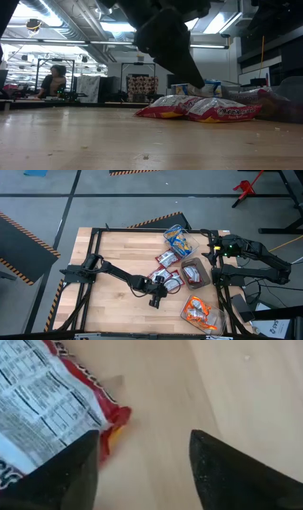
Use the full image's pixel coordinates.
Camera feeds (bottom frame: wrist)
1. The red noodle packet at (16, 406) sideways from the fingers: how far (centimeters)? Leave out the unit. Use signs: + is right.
-6.7
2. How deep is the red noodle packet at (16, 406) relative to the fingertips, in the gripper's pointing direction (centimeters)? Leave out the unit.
4.6
